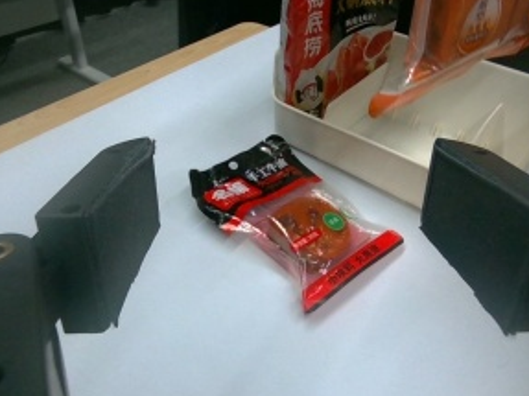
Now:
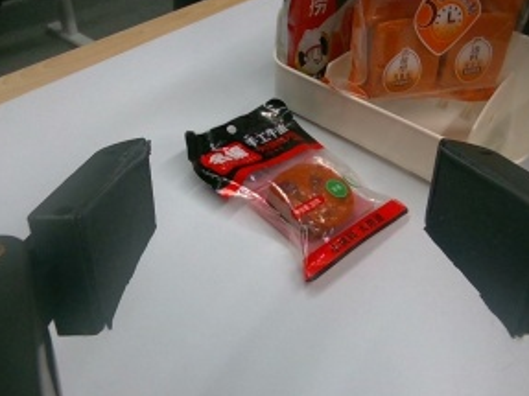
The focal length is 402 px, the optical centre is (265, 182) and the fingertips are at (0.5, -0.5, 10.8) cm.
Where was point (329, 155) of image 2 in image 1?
[327, 188]
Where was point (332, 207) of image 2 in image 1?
[329, 239]
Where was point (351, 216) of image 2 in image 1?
[348, 248]
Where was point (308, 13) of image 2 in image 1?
[303, 55]
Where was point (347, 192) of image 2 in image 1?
[344, 225]
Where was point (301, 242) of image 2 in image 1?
[300, 274]
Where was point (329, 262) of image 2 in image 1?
[326, 294]
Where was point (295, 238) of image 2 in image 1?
[294, 270]
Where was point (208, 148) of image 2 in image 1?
[211, 185]
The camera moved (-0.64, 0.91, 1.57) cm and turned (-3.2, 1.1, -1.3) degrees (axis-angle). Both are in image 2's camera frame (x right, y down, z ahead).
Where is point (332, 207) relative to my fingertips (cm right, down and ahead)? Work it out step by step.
Same point in image 1: (329, 239)
Lens distortion: small, but there's too little parallax to triangulate reliably
Depth by eye ≈ 28.2 cm
Right of the camera = (x − centre x) × depth / focal length = (332 − 265) × 28.2 / 402 = 4.7 cm
Down from the camera = (y − centre y) × depth / focal length = (207 − 182) × 28.2 / 402 = 1.8 cm
Offset = (right, down, depth) − fingertips = (4.7, 1.8, 28.2) − (0.5, -0.5, 10.8) = (4.2, 2.3, 17.4) cm
Would closing now pinch that exact spot? no
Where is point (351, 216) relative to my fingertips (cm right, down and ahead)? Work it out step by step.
Same point in image 1: (348, 248)
Lens distortion: small
Corrected for the turn = (348, 248) rotated by (3.2, -1.1, 1.3) degrees = (338, 227)
Disparity in x = 338 − 351 = -13 px
Pixels from centre = 338 − 265 = 73 px
Depth = (focal length × move right − pixels from centre × move ahead) / disparity = (402 × (-0.64) − 73 × 1.57) / (-13) = (-257.28 − 114.61) / (-13) = -371.89 / (-13) = 28.6 cm
Right of the camera = (x − centre x) × depth / focal length = (351 − 265) × 28.6 / 402 = 6.1 cm
Down from the camera = (y − centre y) × depth / focal length = (216 − 182) × 28.6 / 402 = 2.4 cm
Offset = (right, down, depth) − fingertips = (6.1, 2.4, 28.6) − (0.5, -0.5, 10.8) = (5.6, 2.9, 17.8) cm
Would closing now pinch that exact spot? no
